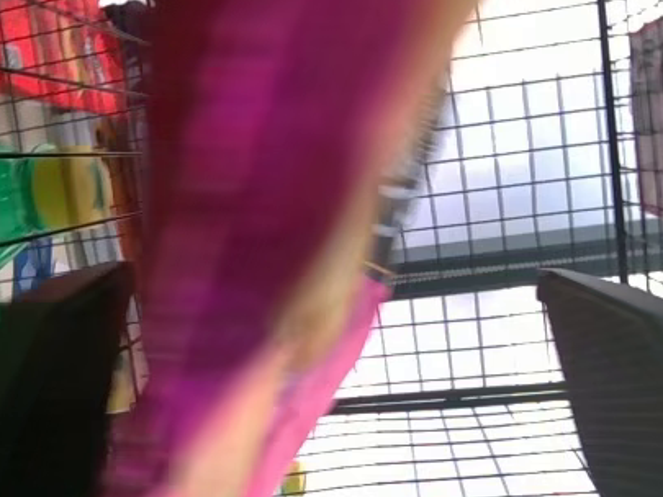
- range to the surface at column 244, row 141 (m): 0.074
- camera-to-surface at column 591, row 352 distance (m): 0.089
- the surface at column 627, row 380 camera depth (m): 0.081
- depth of the surface at column 354, row 46 (m): 0.074
